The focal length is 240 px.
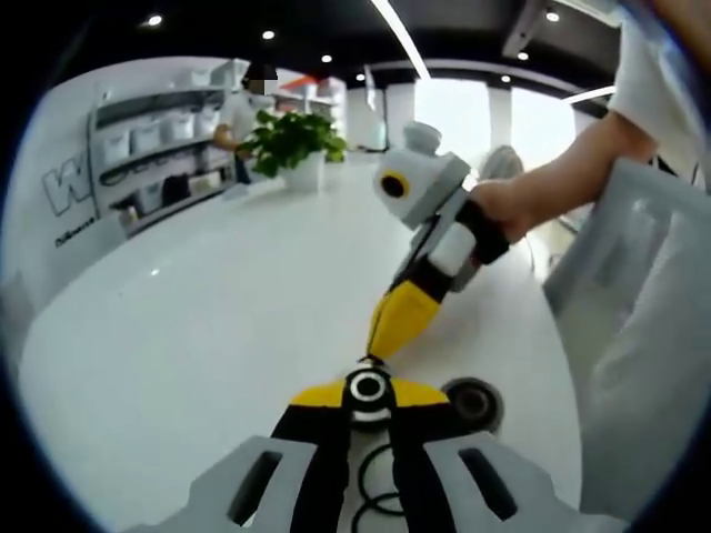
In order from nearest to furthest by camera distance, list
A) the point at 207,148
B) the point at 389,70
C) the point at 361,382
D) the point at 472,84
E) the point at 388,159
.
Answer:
the point at 361,382 → the point at 388,159 → the point at 207,148 → the point at 472,84 → the point at 389,70

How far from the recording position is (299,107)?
287.9cm

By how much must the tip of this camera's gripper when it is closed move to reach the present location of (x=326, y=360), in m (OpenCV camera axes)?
(-0.031, 0.004, 0.046)

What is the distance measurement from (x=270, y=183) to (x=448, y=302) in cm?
112.2

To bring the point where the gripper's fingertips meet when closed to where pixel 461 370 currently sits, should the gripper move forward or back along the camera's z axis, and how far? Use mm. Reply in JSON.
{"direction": "forward", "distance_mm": 30}

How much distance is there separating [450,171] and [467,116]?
517.1cm

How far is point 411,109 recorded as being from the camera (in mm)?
4092

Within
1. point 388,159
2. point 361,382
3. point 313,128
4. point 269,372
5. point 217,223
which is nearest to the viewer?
point 361,382

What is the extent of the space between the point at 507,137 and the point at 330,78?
3701mm

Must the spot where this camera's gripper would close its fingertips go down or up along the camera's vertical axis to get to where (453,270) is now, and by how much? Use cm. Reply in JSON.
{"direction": "up", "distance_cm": 6.0}

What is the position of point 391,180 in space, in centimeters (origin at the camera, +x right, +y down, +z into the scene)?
(2.4, -7.9, 18.9)

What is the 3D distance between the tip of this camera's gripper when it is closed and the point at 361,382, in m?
0.006

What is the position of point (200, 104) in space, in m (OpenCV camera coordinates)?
(-1.793, -1.853, 1.626)

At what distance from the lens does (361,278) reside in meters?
0.257

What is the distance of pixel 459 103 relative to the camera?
3659mm

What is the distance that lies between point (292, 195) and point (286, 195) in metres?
0.026

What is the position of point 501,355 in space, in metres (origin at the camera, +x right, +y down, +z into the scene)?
(0.105, 0.063, 0.150)

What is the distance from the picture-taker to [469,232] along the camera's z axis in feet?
0.465

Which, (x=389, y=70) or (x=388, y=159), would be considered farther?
(x=389, y=70)

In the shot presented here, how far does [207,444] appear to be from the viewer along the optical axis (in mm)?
94

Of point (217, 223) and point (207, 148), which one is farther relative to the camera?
point (207, 148)

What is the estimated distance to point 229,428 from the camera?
109 mm

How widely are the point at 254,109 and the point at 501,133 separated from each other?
15.313 feet

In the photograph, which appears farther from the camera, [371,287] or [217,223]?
[217,223]

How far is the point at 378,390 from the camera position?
0.115 meters

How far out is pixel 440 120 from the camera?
399.2cm

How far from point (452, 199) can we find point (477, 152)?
5063mm
